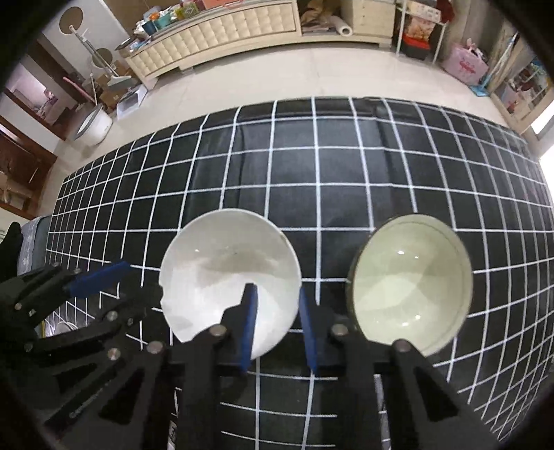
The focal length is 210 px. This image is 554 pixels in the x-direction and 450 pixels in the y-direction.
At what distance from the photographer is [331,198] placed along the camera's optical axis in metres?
0.203

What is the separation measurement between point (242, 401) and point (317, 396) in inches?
2.98

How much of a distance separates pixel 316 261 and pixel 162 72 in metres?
1.672

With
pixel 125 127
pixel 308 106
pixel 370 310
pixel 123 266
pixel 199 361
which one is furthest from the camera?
pixel 125 127

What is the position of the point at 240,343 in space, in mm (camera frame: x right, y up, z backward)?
(-15, -43, -75)

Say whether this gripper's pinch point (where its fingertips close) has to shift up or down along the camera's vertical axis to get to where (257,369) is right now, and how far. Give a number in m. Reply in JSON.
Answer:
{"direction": "down", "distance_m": 0.092}

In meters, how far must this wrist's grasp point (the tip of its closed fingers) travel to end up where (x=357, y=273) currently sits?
0.051

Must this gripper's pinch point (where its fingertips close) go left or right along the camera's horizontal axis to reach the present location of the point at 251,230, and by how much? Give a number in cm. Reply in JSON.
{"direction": "left", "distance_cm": 2.2}

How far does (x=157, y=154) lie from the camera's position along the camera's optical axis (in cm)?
26.6

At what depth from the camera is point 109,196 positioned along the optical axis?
27.1cm

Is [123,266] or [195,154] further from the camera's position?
[195,154]

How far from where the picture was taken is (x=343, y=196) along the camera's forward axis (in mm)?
201

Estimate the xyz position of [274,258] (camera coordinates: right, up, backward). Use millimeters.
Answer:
(-3, -19, -180)

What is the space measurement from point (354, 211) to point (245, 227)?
10.6 cm

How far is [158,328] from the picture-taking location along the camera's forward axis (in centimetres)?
20.0

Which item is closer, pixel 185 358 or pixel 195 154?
pixel 185 358

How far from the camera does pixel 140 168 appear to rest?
26.8 cm

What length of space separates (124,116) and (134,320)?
173.1 cm

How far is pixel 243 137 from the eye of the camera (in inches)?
9.49

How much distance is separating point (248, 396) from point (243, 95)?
1.112m

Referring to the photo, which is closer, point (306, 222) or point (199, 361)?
point (199, 361)

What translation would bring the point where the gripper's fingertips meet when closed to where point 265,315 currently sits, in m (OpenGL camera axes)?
(-0.012, -0.034, -0.049)

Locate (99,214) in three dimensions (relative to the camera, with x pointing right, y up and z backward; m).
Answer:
(-0.308, 0.036, -0.268)

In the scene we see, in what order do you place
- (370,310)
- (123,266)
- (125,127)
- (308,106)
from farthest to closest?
(125,127)
(308,106)
(370,310)
(123,266)

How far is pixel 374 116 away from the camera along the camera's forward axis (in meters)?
0.218

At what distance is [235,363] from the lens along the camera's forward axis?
6.6 cm

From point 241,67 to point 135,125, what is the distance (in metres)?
0.759
